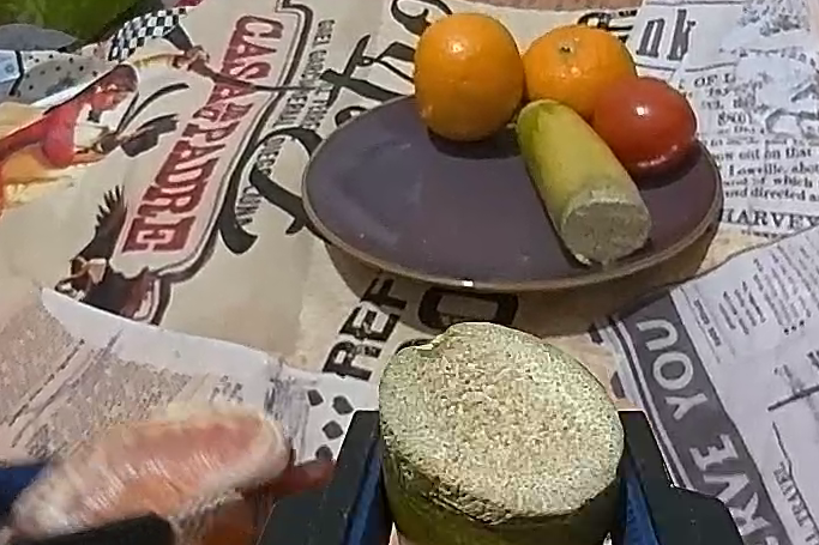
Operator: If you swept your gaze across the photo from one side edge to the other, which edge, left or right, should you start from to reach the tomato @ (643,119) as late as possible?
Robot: left
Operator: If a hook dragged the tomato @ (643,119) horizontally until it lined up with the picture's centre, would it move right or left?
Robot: left
